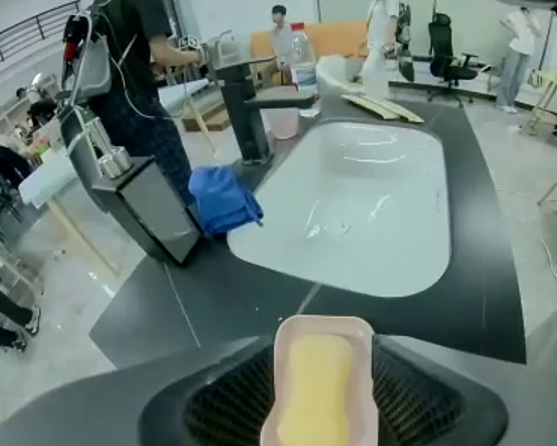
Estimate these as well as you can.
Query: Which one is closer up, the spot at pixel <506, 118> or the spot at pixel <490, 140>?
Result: Going with the spot at pixel <490, 140>.
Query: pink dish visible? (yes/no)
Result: yes
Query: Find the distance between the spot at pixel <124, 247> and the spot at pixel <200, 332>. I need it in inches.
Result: About 73.1 inches apart.
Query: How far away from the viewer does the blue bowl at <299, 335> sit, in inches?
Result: I don't see the blue bowl anywhere in the frame.
